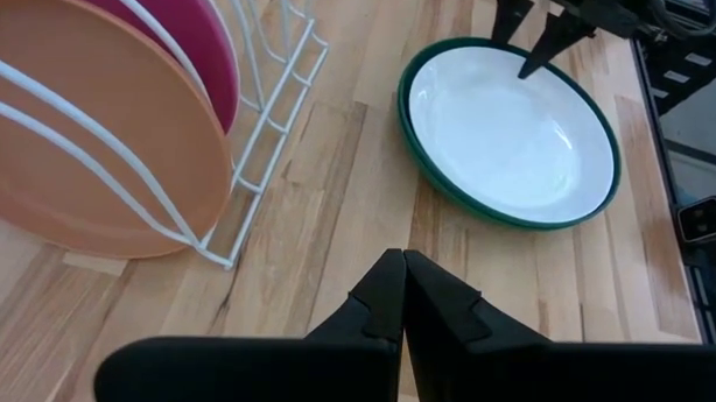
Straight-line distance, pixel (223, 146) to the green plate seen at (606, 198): 36.5 cm.
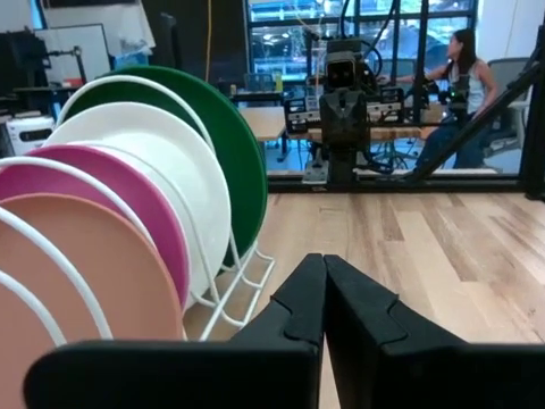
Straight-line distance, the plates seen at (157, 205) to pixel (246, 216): 16.0 cm.
